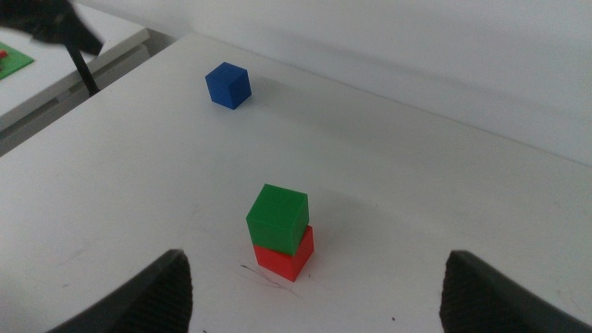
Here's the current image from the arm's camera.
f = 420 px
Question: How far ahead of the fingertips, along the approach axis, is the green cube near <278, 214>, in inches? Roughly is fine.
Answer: 11

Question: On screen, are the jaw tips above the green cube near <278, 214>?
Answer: no

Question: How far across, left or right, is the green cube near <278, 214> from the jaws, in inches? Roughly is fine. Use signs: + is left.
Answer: 1

